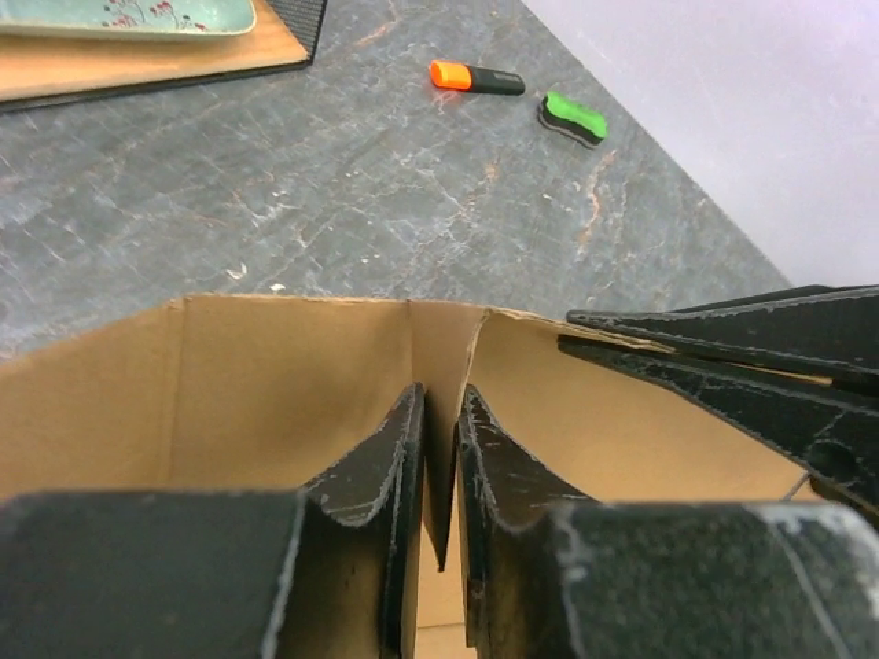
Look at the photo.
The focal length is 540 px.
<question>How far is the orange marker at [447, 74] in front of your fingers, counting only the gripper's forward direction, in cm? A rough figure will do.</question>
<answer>roughly 41 centimeters</answer>
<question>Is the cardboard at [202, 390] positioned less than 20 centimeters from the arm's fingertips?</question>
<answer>yep</answer>
